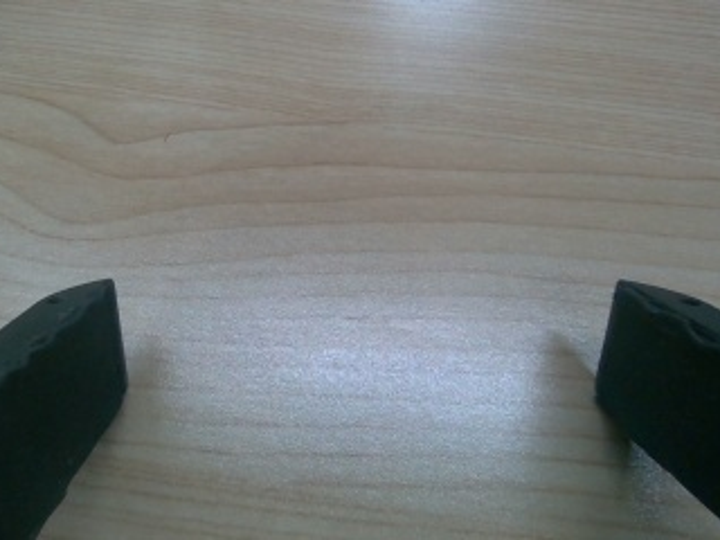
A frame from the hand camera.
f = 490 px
At what distance from the camera does the point at 653,199 appear? In meters, please. Round it. Return JSON. -> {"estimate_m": 0.13}
Tell me which of the point at 543,469 and the point at 230,106 sits nearer to the lens. Return JSON. -> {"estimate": "point at 543,469"}
Where along the depth axis is the point at 491,219, counting from the camera? In meters, please. Round it. Return JSON. -> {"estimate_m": 0.12}
What depth would a depth sensor at the camera report for the point at 66,178? In meters, please. Round it. Return JSON. -> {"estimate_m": 0.12}
Quick one: depth of the point at 509,383? In meters, please. Round it. Return JSON. -> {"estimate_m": 0.10}
